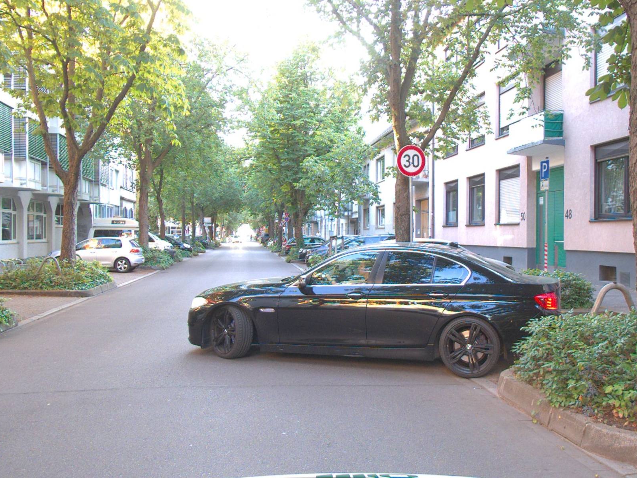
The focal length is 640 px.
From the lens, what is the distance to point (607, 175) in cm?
1720

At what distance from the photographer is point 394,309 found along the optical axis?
294 inches

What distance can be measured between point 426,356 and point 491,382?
31.2 inches

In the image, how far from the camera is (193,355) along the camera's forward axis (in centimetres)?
828

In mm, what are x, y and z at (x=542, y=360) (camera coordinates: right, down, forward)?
(2130, 1103, 6086)

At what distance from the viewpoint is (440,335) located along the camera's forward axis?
24.2ft

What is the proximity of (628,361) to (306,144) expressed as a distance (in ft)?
102

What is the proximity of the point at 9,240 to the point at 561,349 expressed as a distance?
117ft

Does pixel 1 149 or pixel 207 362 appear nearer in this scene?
pixel 207 362

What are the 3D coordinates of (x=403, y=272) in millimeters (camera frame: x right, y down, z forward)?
(1073, 407, 8090)

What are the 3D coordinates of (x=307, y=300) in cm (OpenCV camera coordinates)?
(-13, 71, 773)

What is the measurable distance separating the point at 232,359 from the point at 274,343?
572mm

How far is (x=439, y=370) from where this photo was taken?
7.57m

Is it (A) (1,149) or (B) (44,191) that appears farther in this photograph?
(B) (44,191)

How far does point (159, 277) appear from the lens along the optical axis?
25.5 meters

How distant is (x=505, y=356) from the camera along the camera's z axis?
25.3 feet

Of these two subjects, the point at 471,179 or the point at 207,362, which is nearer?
the point at 207,362

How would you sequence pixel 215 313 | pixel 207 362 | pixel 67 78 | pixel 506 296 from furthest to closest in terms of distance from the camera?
1. pixel 67 78
2. pixel 215 313
3. pixel 207 362
4. pixel 506 296

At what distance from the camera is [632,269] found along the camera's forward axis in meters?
15.3

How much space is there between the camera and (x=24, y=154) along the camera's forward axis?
28159mm

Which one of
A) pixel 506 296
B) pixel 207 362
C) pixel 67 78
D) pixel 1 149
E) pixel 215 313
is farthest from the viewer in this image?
pixel 1 149

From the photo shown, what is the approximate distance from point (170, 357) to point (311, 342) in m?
1.87

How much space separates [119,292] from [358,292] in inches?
506
